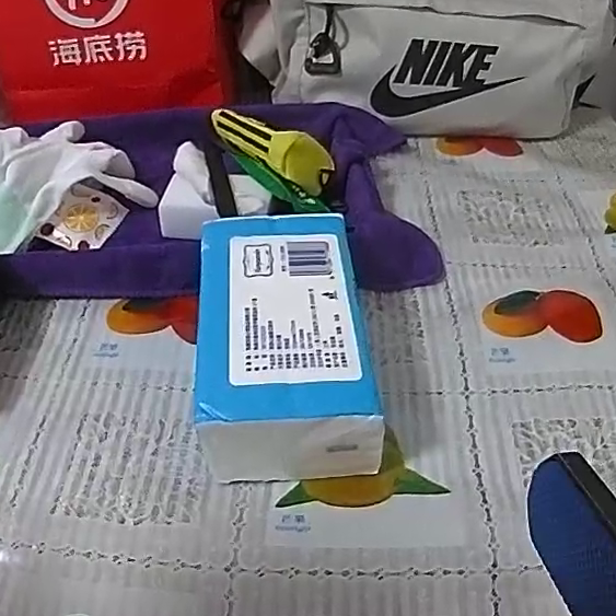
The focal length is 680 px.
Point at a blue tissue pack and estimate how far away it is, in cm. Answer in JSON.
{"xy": [286, 398], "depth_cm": 31.0}
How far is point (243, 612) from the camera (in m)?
0.28
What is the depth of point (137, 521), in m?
0.32
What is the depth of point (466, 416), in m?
0.36
